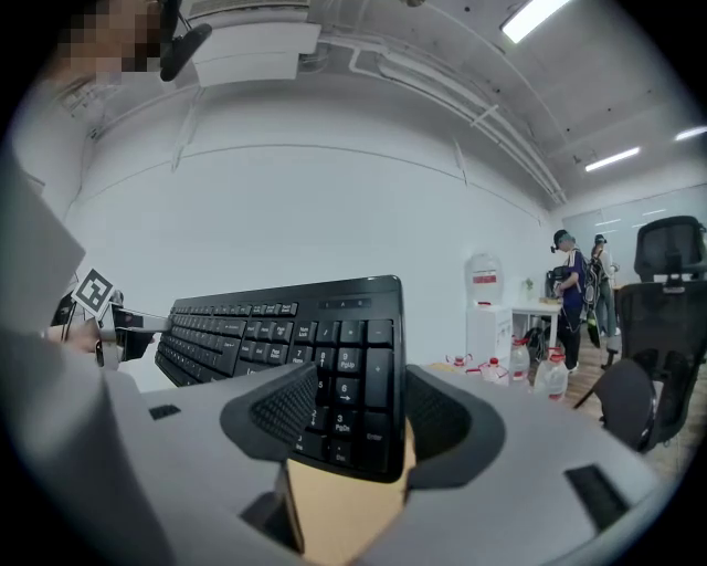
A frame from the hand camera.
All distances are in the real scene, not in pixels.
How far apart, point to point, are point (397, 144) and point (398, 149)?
That's roughly 6.9 centimetres.

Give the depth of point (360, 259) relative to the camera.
It's 103.3 centimetres away.

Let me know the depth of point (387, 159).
It's 114.2 centimetres away.

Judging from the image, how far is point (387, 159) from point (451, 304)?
Just about 126.7 centimetres.

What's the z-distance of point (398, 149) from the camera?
Approximately 118.4 centimetres.

